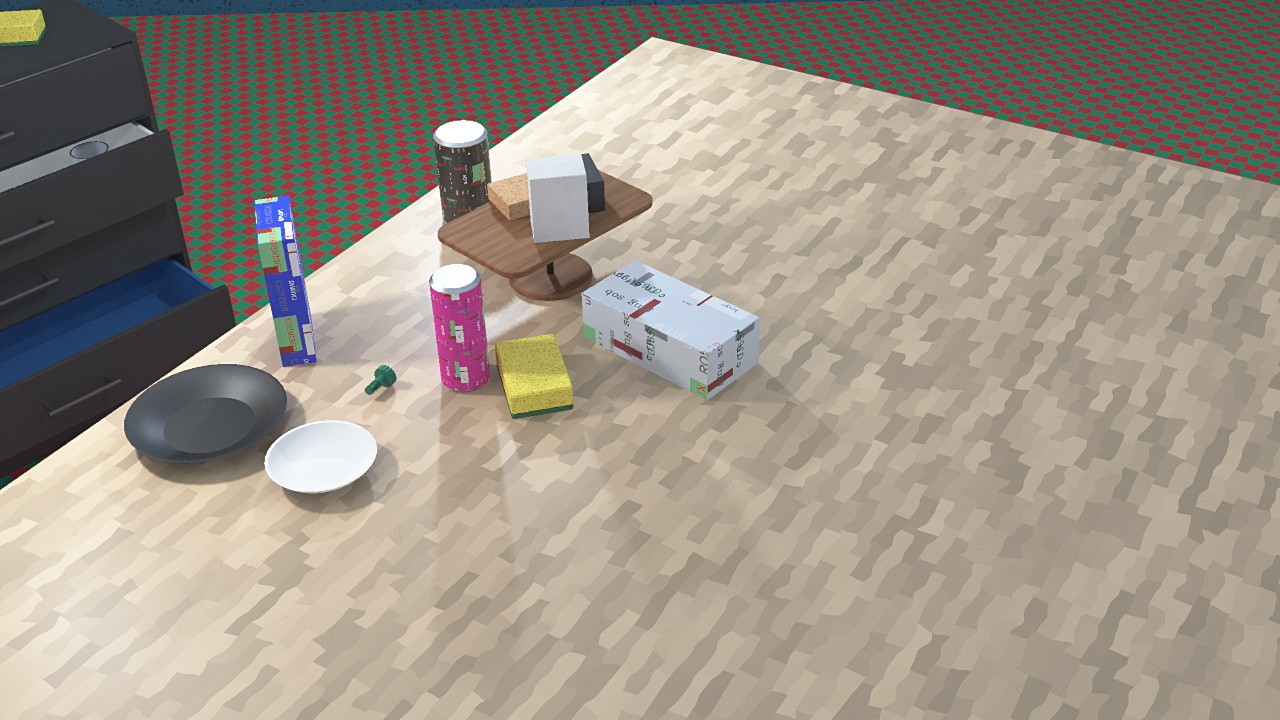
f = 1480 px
Question: Depth to the bolt at (381, 379), please.
Answer: Roughly 1.58 metres.

Question: Give me the range from the camera to the point at (291, 86).
Answer: Roughly 4.11 metres.

Question: Estimate the camera's range to the box at (285, 280).
Answer: Roughly 1.57 metres.

Question: I'd like to know which is nearer the camera: the can at (462, 167) or the sponge at (534, 376).
Answer: The sponge.

Question: What's the distance from my viewpoint to the point at (645, 224)?
Answer: Roughly 1.86 metres.

Question: How far back from the lens is the point at (181, 139)?
Answer: Roughly 3.87 metres.

Question: What's the depth of the point at (469, 231) in this frame?
Answer: Roughly 1.68 metres.

